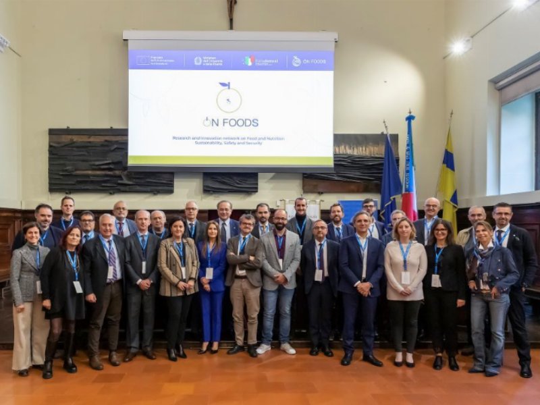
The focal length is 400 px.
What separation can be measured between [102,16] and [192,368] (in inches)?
242

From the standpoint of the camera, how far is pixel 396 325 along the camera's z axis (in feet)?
12.2

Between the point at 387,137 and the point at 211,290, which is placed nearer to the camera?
the point at 211,290

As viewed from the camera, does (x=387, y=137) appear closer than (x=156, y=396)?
No

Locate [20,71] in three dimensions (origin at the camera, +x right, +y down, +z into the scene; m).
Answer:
(-4.25, -2.23, 6.86)

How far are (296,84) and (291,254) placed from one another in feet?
12.1

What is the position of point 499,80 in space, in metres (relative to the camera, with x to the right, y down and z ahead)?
(3.36, -1.78, 5.90)

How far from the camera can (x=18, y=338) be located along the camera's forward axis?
345cm

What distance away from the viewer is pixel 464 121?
6668 millimetres

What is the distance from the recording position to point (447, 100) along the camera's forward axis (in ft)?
23.4

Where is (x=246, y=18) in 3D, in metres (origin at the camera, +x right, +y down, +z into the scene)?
(-0.42, -3.19, 6.98)

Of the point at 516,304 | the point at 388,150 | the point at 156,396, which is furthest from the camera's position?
the point at 388,150

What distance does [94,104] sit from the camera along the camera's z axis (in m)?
6.92

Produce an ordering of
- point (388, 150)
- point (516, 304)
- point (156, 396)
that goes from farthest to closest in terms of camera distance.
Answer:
point (388, 150), point (516, 304), point (156, 396)

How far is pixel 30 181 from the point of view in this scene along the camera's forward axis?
688cm

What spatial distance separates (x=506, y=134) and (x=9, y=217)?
7.75 m

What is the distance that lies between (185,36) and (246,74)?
1180 millimetres

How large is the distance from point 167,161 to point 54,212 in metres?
2.17

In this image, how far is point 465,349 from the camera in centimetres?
400

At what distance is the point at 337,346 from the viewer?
13.7 ft

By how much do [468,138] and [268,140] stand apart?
3.25 meters

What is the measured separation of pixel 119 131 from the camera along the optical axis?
22.6 ft
